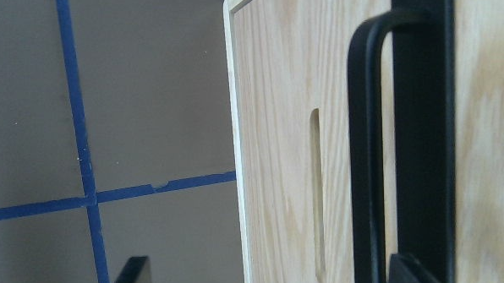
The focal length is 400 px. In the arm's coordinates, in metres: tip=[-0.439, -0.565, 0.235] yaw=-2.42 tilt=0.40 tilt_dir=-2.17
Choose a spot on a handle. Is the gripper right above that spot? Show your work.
Handle: pixel (367, 40)
Going straight down, the gripper lands at: (164, 188)
Offset right in the picture ≈ 0.030 m
Offset up in the picture ≈ 0.087 m
Picture right, in the arm's axes = (cos(yaw), sin(yaw)) = (cos(-2.42), sin(-2.42)) = (-0.751, -0.661)
Picture up, in the arm's axes = (-sin(yaw), cos(yaw)) = (0.661, -0.751)
Move = offset right * picture right + offset up * picture up = 0.030 * (-0.751, -0.661) + 0.087 * (0.661, -0.751) = (0.035, -0.085) m
Goal = tip + move = (-0.439, -0.565) + (0.035, -0.085) = (-0.404, -0.650) m
Distance to move = sqrt(0.035^2 + (-0.085)^2) = 0.092 m
Lined up (within 0.02 m)? 0.092 >= 0.02, so no
